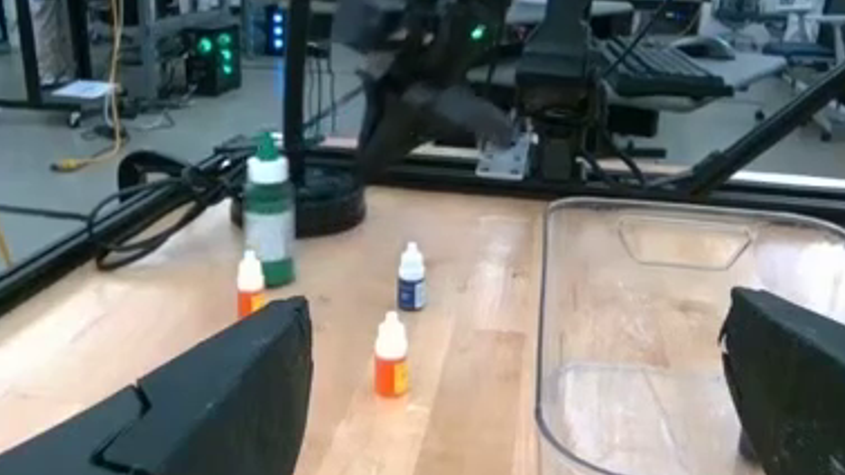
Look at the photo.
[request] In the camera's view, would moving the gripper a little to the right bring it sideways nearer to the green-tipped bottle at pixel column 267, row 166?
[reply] no
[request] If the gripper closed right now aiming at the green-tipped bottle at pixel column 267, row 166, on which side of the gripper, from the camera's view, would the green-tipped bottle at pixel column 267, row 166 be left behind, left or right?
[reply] left
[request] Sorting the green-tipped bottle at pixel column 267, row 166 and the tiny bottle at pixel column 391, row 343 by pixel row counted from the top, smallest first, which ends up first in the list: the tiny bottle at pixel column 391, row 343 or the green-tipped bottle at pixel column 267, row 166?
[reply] the green-tipped bottle
